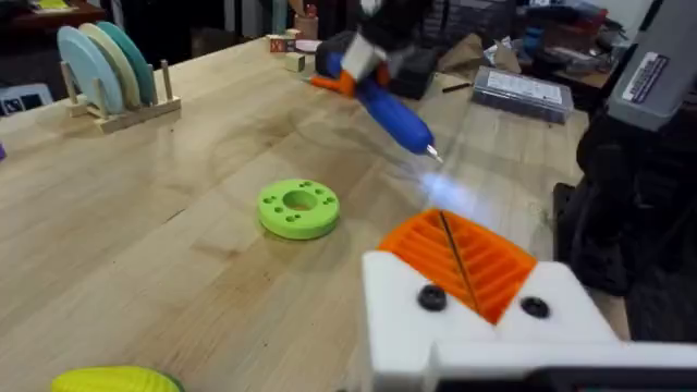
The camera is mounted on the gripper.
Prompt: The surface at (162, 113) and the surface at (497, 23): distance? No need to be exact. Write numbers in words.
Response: one thousand three hundred seventy-four millimetres

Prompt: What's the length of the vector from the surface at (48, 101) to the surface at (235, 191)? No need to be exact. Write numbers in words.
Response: one thousand two hundred fifty-two millimetres

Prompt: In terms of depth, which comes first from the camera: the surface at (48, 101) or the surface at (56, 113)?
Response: the surface at (56, 113)

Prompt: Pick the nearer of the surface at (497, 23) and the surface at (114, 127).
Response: the surface at (114, 127)

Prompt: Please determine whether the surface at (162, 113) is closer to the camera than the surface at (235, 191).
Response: no

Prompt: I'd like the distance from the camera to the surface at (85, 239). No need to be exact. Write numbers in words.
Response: three hundred seventy-one millimetres

